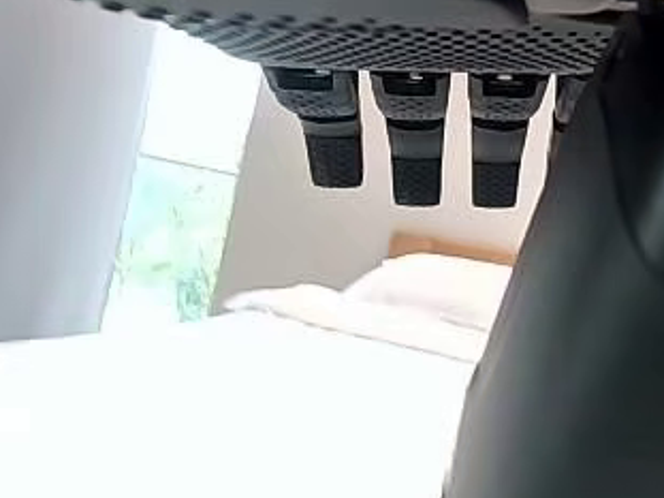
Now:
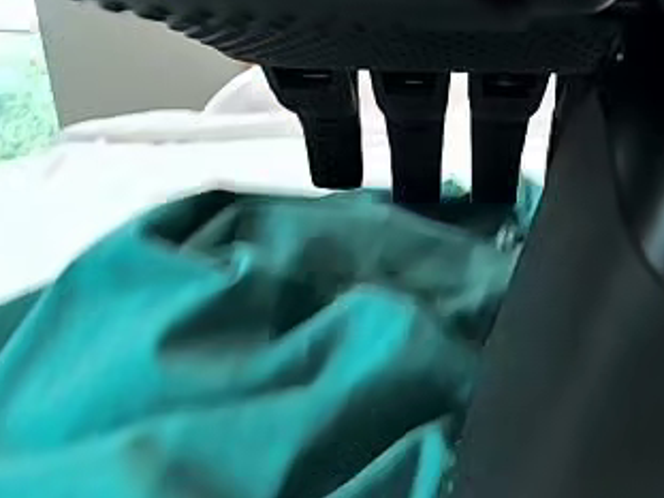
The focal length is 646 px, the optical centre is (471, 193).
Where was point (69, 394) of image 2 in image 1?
out of view
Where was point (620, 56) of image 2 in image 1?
on the gripper
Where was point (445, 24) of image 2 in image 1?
on the gripper
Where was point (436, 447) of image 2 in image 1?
out of view
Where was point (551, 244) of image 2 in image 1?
on the gripper
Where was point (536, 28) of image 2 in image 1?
on the gripper
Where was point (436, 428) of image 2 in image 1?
out of view
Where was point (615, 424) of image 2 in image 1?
on the gripper
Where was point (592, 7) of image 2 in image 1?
on the gripper
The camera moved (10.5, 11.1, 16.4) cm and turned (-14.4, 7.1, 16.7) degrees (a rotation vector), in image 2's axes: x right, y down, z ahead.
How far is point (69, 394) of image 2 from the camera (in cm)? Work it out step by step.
Match in image 1: out of view, so can't triangulate
Depth ≈ 12.5 cm
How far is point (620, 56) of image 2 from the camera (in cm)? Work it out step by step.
Match in image 1: it moves with the camera, so can't triangulate
Depth ≈ 6.3 cm
